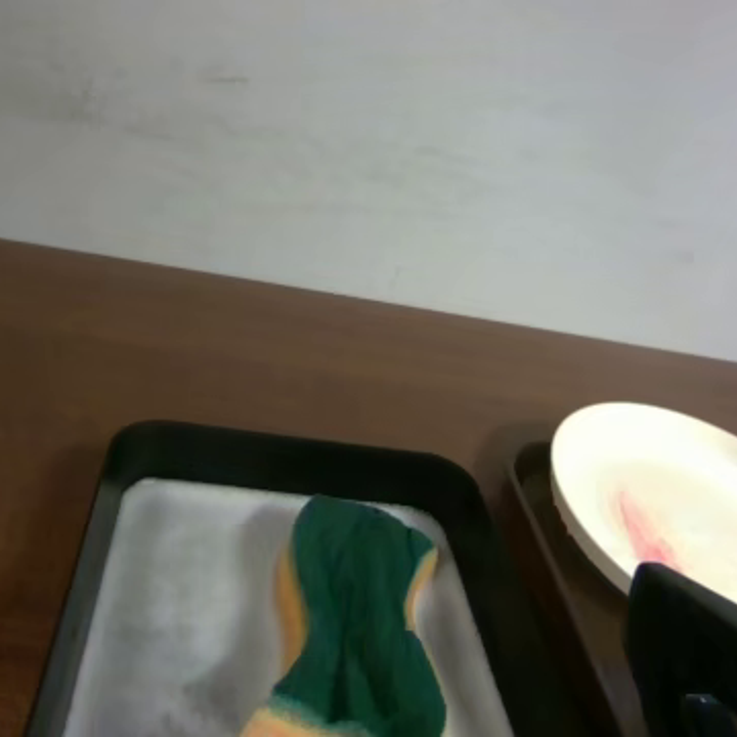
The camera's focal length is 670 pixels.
How far does the green-and-yellow sponge at pixel 357,686 sit to either side of the jaws? A rough figure will do.
Answer:
Right: 2cm
how far ahead of the gripper tips is the green-and-yellow sponge at pixel 357,686 along its axis
A rough figure will do.
Answer:
10cm
